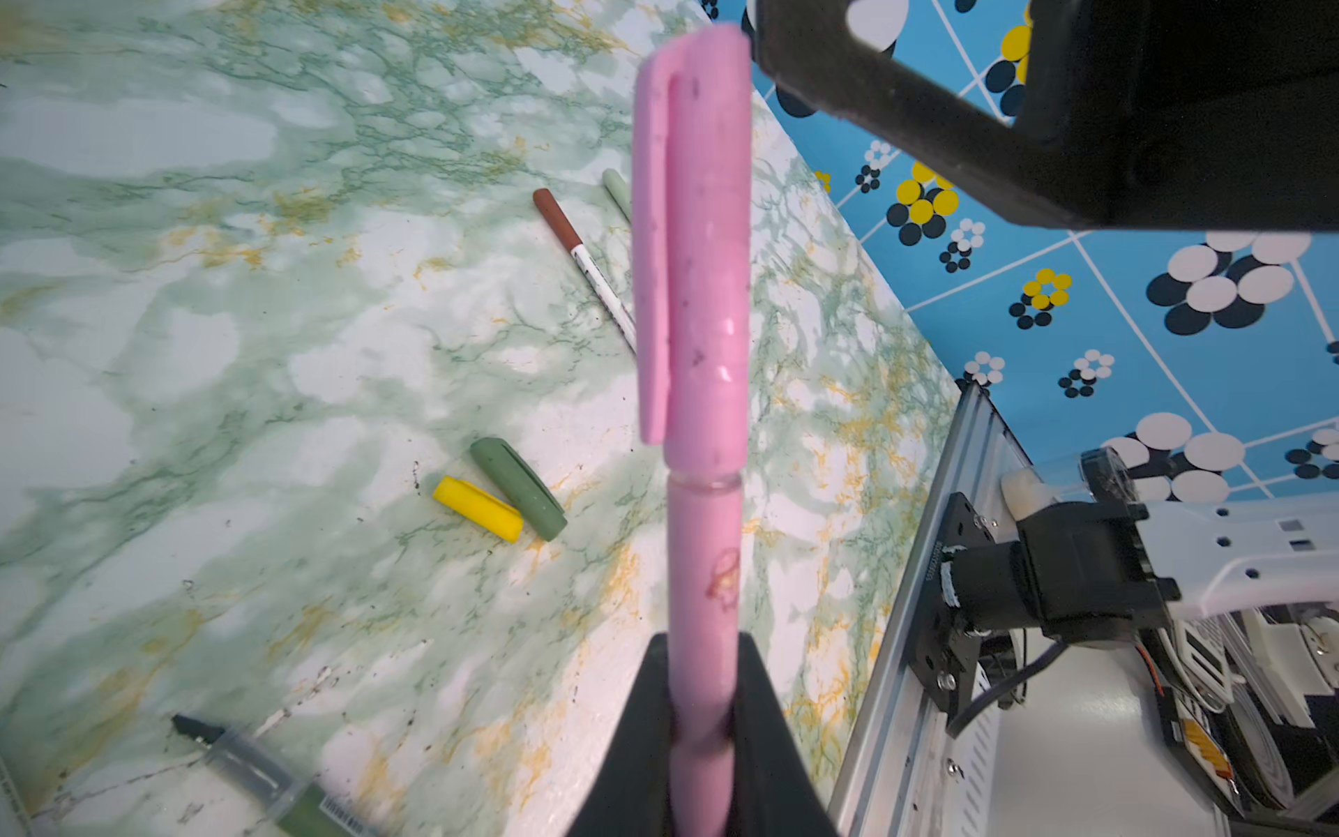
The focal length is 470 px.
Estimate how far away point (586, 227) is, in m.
0.331
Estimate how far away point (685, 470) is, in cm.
6.7
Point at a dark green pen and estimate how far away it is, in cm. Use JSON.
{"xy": [304, 812], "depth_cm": 15.1}
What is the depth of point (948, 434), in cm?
53.8
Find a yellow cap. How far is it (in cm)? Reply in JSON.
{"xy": [457, 495], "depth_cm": 21.0}
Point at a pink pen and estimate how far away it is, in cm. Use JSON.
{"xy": [694, 85], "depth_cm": 5.8}
